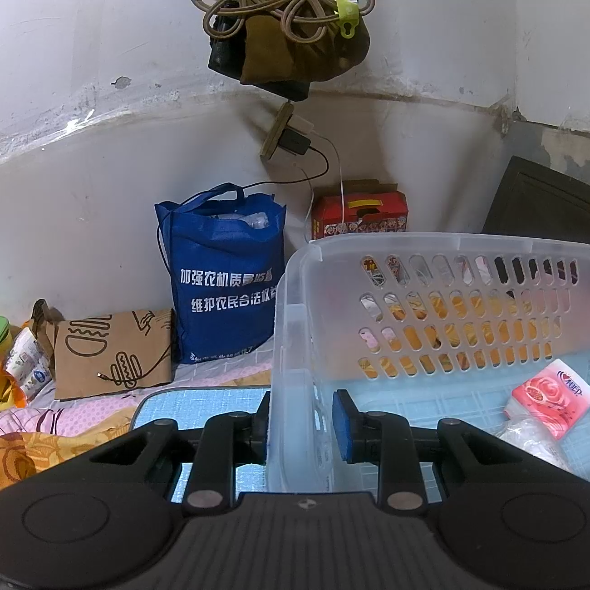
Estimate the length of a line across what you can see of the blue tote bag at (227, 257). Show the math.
Actual size: about 37.7 cm
Endpoints: (216, 186), (243, 352)
Size in the image = sqrt((243 - 216)^2 + (352 - 186)^2) = 168 px
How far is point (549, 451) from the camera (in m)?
0.148
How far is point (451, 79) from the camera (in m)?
0.724
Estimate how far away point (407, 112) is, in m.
0.754
